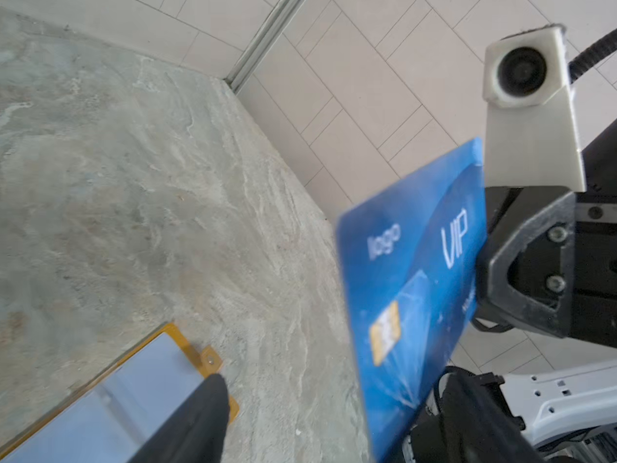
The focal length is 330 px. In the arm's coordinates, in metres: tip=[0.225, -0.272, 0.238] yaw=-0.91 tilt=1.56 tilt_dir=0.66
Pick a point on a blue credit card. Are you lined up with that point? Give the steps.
Blue credit card: at (411, 238)
Going straight down, the gripper lands at: (331, 391)
Error right in the image ≈ -0.017 m (measured parallel to the ground, though from here the point appears right of the landing spot)
Error up in the image ≈ 0.003 m
Image right, in the arm's axes = (cos(yaw), sin(yaw)) = (cos(-0.91), sin(-0.91)) = (0.614, -0.790)
Image up, in the arm's axes = (-sin(yaw), cos(yaw)) = (0.790, 0.614)
Move = error right · image right + error up · image up = -0.017 · (0.614, -0.790) + 0.003 · (0.790, 0.614) = (-0.008, 0.015) m
Goal = tip + move = (0.225, -0.272) + (-0.008, 0.015) = (0.217, -0.257) m
Length of the move = √((-0.008)² + 0.015²) = 0.017 m
Lined up (within 0.02 m)? 0.017 < 0.02, so yes
